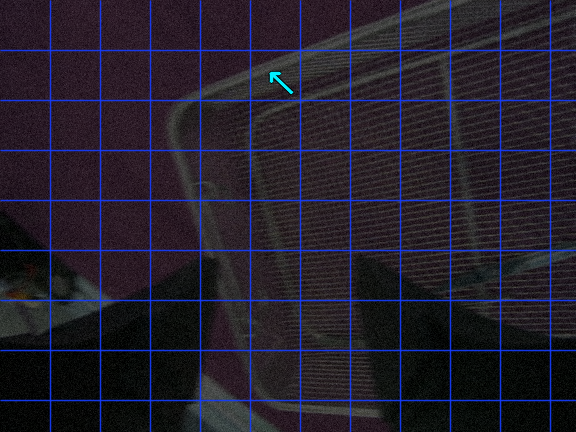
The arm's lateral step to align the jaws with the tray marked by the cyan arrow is 6 millimetres left.
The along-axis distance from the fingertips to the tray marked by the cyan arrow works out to 121 millimetres.
